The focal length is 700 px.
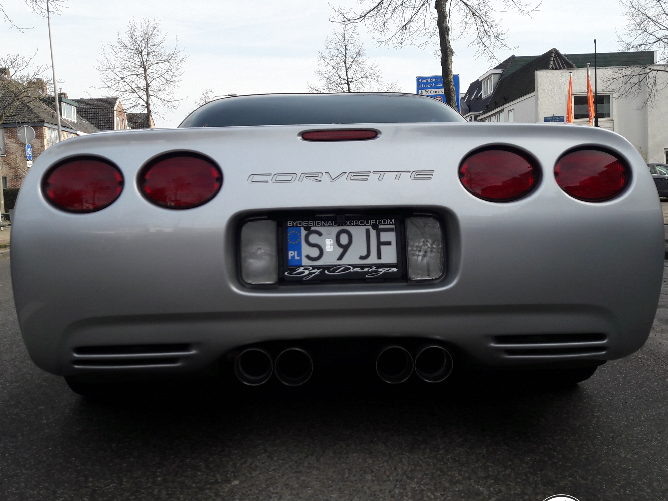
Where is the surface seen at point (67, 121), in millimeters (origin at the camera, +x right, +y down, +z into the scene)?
(-18129, -8752, 47404)

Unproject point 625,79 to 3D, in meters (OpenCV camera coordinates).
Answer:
(15.27, -8.96, 36.96)

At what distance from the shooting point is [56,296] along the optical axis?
2.10 m

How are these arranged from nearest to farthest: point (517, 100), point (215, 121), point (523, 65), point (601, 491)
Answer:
point (601, 491) → point (215, 121) → point (517, 100) → point (523, 65)

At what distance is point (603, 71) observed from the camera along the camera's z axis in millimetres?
38304

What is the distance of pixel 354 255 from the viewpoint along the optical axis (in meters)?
2.19

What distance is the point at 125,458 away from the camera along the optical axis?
2.32 meters

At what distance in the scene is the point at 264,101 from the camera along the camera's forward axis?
3.36 meters

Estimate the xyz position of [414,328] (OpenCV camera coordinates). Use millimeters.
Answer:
(242, 235, 2137)

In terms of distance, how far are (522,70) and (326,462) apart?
150 ft

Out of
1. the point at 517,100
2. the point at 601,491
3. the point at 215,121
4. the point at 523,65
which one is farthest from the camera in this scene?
the point at 523,65

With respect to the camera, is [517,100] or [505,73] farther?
[505,73]

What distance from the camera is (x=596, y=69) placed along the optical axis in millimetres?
35132

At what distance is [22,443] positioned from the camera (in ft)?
8.17

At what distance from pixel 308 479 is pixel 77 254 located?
38.2 inches

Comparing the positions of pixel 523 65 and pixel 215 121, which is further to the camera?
pixel 523 65

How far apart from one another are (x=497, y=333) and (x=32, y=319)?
4.68ft

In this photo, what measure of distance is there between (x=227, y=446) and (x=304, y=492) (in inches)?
17.8

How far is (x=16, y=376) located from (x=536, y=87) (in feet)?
126

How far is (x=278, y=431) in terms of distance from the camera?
2542 mm

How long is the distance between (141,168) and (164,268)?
334mm

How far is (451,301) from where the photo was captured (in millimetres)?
2124

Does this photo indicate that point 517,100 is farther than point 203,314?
Yes
